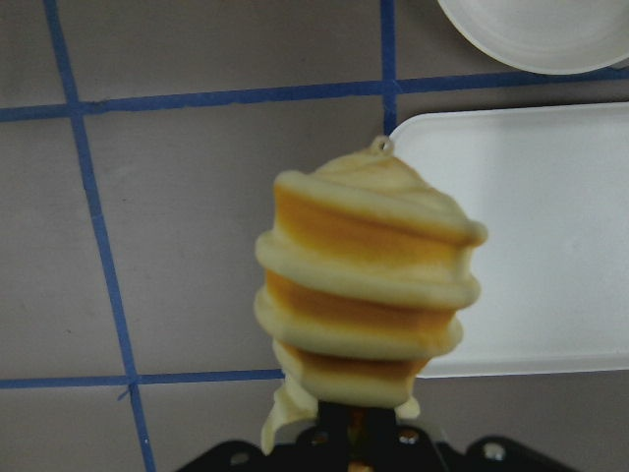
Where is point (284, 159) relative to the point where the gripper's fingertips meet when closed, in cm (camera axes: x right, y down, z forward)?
(-3.7, -11.7, 19.3)

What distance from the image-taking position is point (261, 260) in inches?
5.40

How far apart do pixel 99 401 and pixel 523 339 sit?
386 millimetres

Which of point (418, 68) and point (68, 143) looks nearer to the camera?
point (418, 68)

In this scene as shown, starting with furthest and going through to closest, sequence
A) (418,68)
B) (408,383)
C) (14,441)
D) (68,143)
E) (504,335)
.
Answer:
1. (14,441)
2. (504,335)
3. (68,143)
4. (418,68)
5. (408,383)

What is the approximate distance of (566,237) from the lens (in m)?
0.366

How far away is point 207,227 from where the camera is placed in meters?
0.372

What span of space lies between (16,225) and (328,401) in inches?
13.86

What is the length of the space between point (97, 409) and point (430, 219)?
41.5cm

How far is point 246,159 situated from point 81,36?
0.146m

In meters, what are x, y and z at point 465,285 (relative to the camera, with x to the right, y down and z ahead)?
(0.045, 0.015, 0.140)

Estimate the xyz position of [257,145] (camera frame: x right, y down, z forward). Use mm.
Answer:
(-46, -70, 351)

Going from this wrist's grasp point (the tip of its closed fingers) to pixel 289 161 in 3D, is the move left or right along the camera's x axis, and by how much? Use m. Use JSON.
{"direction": "left", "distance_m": 0.033}

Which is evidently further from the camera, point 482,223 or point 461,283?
point 482,223

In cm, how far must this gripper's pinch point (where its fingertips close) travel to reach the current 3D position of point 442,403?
29.1

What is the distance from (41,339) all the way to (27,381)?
0.161 feet

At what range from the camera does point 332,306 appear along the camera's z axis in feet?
0.431

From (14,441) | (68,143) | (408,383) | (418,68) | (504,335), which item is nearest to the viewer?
(408,383)

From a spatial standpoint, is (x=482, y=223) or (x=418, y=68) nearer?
(x=418, y=68)

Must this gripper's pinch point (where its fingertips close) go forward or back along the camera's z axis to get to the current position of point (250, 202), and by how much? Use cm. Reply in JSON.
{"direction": "forward", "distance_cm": 20.4}

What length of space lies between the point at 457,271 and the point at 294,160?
23.4 centimetres

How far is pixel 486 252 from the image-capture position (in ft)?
1.217

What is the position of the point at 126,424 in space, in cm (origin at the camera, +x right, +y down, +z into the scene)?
(-18.0, 17.8, 43.1)

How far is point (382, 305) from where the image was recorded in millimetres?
133

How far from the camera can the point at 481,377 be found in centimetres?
40.6

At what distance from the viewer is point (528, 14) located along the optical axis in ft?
1.034

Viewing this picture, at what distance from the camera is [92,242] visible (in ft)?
1.240
